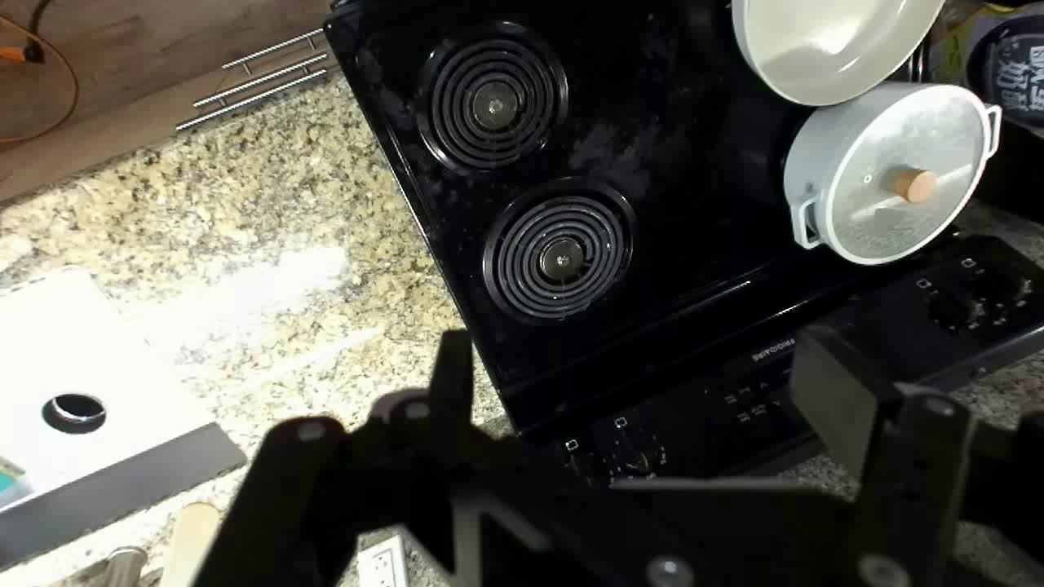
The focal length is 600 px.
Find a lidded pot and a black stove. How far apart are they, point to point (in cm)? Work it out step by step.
Lidded pot: at (889, 207), depth ≈ 83.4 cm
Black stove: at (677, 179), depth ≈ 84.2 cm
Offset across the image ≈ 29.5 cm
Depth offset = 84.2 - 83.4 = 0.8 cm
Total distance = sqrt(offset across the image^2 + depth offset^2) = sqrt(29.5^2 + 0.8^2) = 29.5 cm
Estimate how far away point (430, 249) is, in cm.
77.7
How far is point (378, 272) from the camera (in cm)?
83.4
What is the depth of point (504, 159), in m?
0.751
